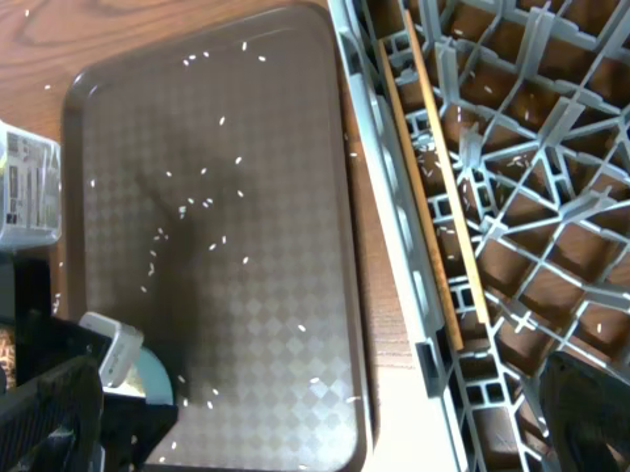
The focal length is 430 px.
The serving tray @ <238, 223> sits 38.2 cm from the camera.
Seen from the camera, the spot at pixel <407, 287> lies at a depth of 23.2 cm.
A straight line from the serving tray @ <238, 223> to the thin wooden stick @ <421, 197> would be 16.5 cm long.
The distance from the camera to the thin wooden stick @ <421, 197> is 30.7 cm.
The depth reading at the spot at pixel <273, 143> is 37.5 cm.
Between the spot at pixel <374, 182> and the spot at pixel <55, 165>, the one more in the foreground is the spot at pixel <374, 182>.
